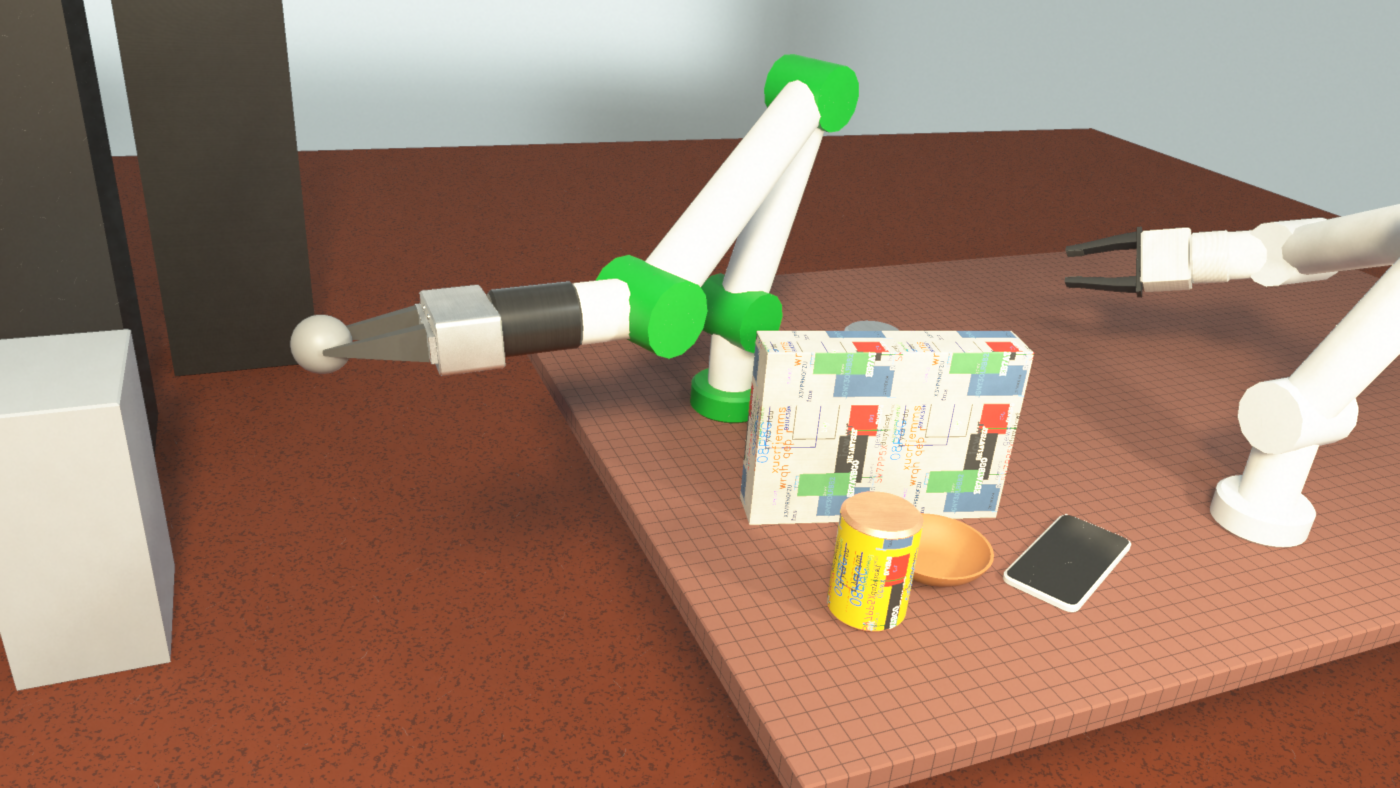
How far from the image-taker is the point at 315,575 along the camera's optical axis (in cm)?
221.3

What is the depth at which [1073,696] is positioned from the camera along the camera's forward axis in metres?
0.918

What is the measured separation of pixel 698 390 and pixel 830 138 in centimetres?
500.6

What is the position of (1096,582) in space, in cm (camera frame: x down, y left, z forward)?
(18.7, -39.2, 105.6)

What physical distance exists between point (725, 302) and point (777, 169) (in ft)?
0.631

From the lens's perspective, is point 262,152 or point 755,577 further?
point 262,152

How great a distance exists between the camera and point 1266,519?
1.137m

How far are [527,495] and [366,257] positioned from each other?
1720 mm

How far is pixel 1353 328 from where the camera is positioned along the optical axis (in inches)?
40.56

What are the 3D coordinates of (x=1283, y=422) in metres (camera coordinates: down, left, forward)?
(0.029, -0.600, 1.098)

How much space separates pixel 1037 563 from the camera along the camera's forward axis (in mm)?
1078

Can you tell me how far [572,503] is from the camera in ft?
8.272

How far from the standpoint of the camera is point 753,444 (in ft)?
3.597

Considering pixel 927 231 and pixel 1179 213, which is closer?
pixel 927 231

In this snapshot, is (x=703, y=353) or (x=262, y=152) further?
(x=262, y=152)

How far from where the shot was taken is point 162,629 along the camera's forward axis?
1918 millimetres

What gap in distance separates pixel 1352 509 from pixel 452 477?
1.915m
